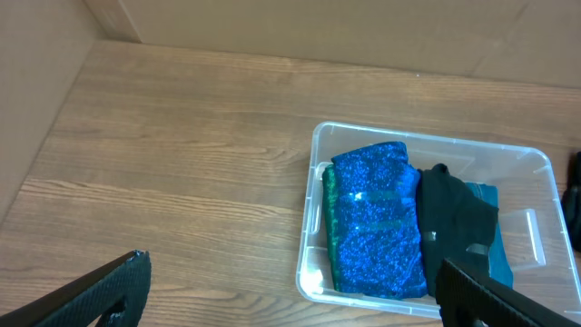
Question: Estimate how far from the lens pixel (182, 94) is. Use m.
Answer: 0.68

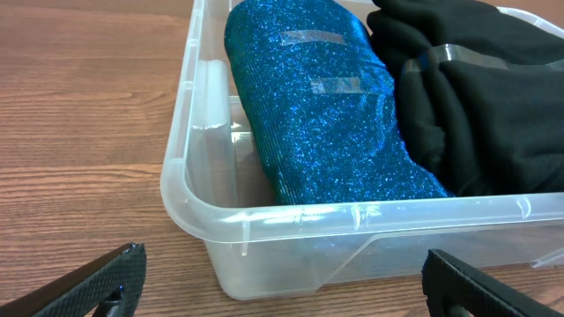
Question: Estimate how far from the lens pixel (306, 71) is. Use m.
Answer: 0.20

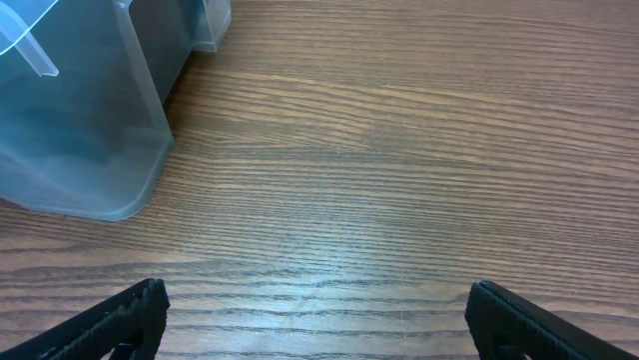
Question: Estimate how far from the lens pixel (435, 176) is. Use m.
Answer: 0.23

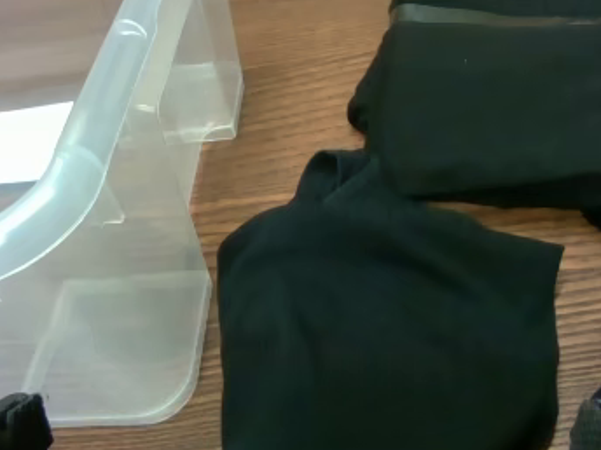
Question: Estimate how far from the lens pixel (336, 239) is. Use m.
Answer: 0.22

